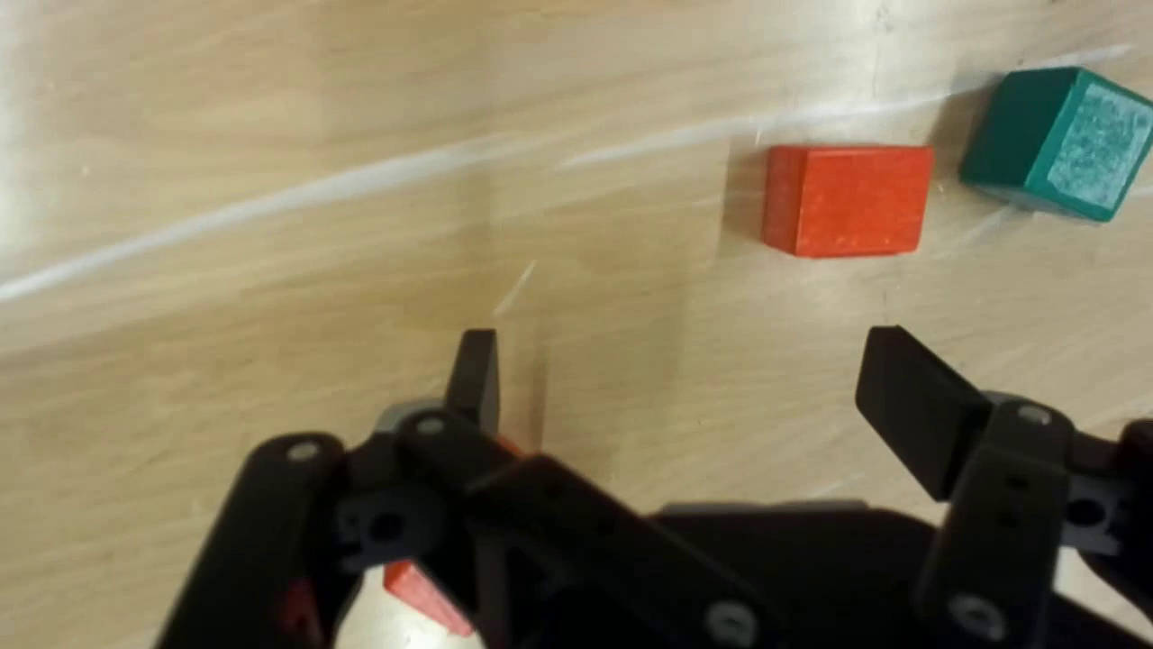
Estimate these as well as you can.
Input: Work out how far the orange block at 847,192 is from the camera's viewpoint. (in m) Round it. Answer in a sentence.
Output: The range from the camera to the orange block at 847,192 is 0.17 m.
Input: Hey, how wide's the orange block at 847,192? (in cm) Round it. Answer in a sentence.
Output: To fit around the orange block at 847,192, the fingers should spread 3 cm.
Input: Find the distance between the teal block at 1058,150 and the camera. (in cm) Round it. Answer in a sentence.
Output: The teal block at 1058,150 lies at roughly 17 cm from the camera.
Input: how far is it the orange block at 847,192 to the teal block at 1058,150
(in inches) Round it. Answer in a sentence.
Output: The orange block at 847,192 and the teal block at 1058,150 sit about 2 in from each other.
